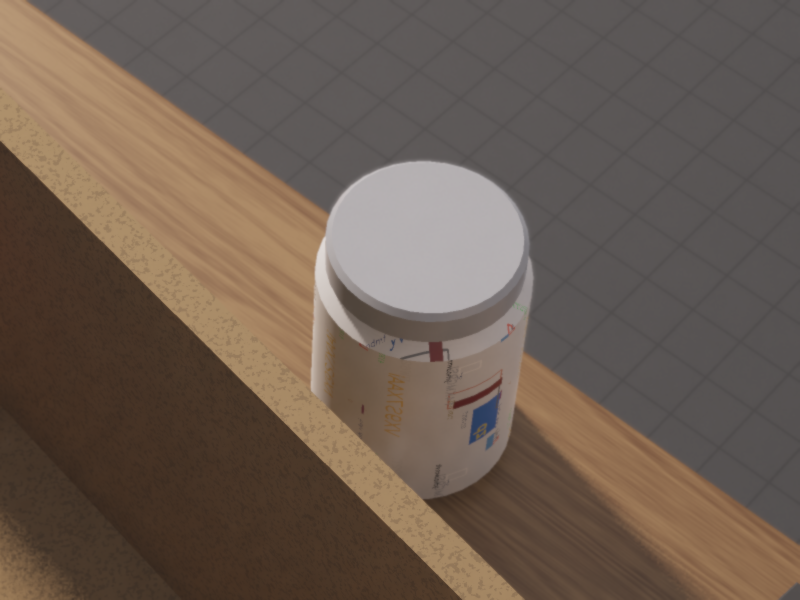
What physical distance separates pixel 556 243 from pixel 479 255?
97.6cm

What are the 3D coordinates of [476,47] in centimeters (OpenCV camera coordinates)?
(5.9, -19.6, 186.8)

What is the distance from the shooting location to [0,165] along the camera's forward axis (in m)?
0.734

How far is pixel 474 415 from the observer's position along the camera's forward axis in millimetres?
815

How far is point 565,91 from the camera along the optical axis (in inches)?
72.62

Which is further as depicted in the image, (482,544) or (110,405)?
(482,544)

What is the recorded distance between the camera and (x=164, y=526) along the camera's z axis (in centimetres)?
79.5

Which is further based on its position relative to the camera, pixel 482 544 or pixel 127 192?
pixel 127 192

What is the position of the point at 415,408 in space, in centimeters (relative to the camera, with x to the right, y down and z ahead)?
(0.5, 3.6, 80.2)

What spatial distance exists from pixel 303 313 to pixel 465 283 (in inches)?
5.47

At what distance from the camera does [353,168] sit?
178.8 centimetres

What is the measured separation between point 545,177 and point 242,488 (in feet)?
3.587

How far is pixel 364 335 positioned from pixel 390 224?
0.124 ft

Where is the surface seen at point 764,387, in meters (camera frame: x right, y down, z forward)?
(0.256, 0.061, 1.686)

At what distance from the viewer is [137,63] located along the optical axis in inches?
72.43

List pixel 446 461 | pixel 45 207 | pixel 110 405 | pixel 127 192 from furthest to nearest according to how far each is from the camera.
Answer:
pixel 127 192 → pixel 446 461 → pixel 110 405 → pixel 45 207

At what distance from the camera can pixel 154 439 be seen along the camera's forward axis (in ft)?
2.485

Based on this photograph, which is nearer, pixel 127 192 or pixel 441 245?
pixel 441 245

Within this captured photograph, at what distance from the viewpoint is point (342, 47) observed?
1.860m

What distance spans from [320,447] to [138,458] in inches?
5.22

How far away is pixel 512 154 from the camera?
71.01 inches

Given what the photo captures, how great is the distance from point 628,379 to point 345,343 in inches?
35.92

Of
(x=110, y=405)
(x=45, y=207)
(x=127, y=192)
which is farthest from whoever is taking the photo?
(x=127, y=192)
